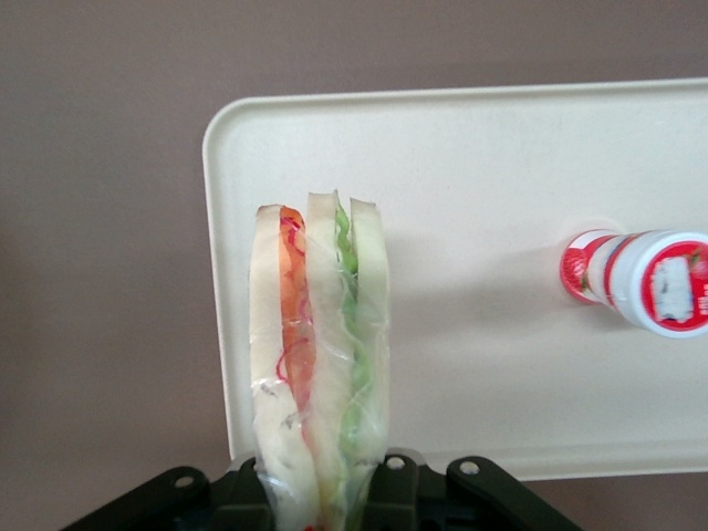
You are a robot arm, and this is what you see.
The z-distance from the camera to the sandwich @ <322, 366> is 0.127 m.
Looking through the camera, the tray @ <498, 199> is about 0.284 m away.
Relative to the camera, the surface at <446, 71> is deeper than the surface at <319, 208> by 0.119 m.
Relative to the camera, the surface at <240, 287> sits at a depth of 0.287 m.
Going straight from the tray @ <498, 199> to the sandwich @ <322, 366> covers 0.202 m.
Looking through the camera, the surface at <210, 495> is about 0.108 m away.
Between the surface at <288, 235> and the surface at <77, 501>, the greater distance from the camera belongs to the surface at <77, 501>.
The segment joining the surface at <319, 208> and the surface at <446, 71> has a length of 0.174 m.
